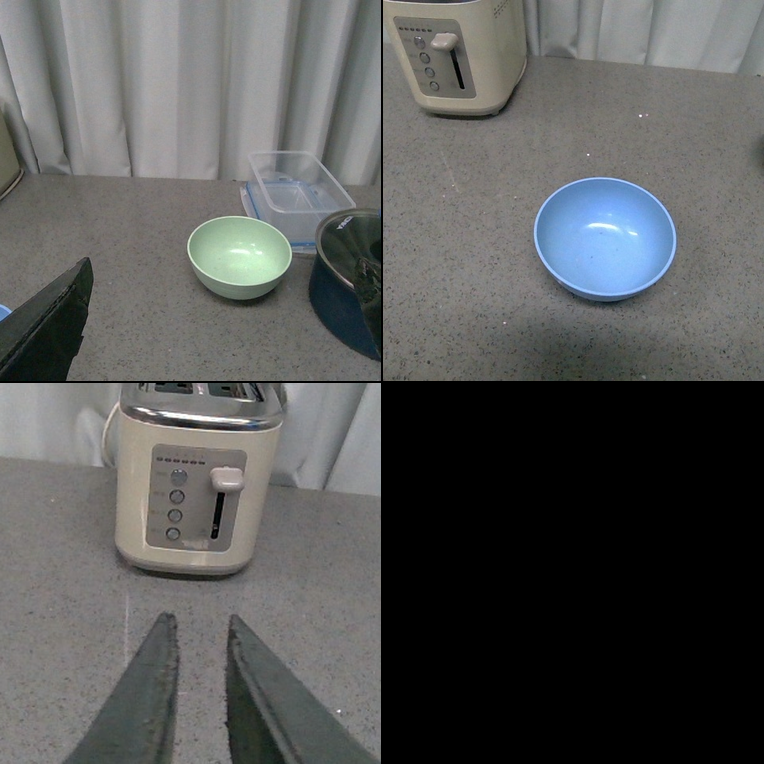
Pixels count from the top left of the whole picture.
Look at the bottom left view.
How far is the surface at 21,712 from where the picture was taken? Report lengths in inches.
Looks like 14.7 inches.

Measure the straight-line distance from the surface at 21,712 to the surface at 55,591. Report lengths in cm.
Around 14.6 centimeters.

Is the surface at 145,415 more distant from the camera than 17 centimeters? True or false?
True

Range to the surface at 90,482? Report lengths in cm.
About 68.9 centimeters.

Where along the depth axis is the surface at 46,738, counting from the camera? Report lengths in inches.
It's 14.1 inches away.

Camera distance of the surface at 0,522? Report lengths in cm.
It's roughly 58.2 centimeters from the lens.

